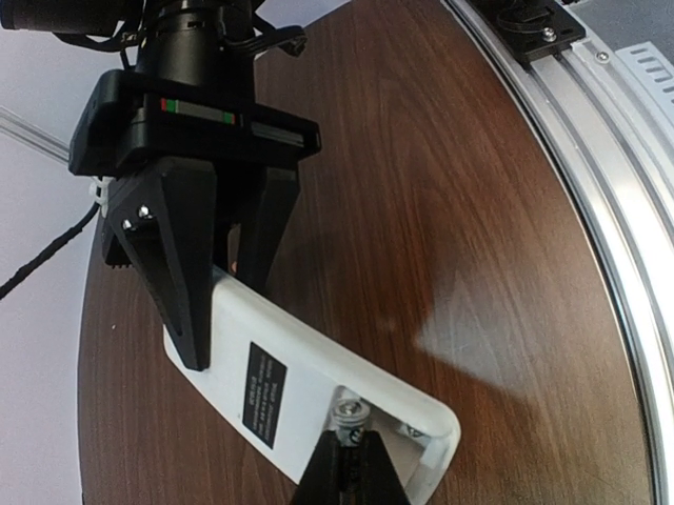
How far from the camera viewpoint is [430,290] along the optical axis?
21.8 cm

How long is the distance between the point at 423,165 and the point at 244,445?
0.847 feet

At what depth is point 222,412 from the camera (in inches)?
4.83

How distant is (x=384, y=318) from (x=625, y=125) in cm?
21.3

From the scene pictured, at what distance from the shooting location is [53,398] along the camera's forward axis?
17.34 inches

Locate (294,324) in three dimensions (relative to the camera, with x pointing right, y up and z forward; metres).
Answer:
(-0.015, -0.018, 0.104)

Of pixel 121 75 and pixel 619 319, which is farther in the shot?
pixel 619 319

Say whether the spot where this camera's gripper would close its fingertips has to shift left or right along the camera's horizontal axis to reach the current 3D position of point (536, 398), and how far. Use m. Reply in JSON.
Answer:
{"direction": "right", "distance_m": 0.103}

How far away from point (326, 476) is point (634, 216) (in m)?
0.212

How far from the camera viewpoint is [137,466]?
0.319 m

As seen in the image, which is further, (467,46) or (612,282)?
(467,46)

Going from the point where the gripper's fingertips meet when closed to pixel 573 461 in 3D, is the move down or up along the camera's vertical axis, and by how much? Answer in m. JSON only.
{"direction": "down", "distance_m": 0.054}

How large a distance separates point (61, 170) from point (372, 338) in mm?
748

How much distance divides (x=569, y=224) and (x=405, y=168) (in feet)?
0.405

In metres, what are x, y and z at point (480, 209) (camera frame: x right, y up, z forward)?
(0.087, 0.034, 0.216)

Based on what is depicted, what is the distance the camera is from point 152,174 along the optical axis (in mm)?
93

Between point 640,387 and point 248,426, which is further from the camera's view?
point 640,387

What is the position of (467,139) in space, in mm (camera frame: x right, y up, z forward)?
(87, 89, 235)

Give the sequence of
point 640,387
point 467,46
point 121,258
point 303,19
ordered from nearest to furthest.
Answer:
1. point 640,387
2. point 121,258
3. point 467,46
4. point 303,19

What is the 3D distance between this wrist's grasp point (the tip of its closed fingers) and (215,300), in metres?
0.065

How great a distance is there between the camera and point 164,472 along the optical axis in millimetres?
292

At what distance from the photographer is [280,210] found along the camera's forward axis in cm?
13.4

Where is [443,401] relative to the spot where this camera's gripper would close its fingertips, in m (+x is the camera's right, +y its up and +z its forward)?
(0.056, -0.028, 0.098)

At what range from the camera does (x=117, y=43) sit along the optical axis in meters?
0.118

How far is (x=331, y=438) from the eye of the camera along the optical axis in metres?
0.085

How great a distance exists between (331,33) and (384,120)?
0.192 metres

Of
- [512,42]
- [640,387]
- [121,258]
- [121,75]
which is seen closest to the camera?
[121,75]
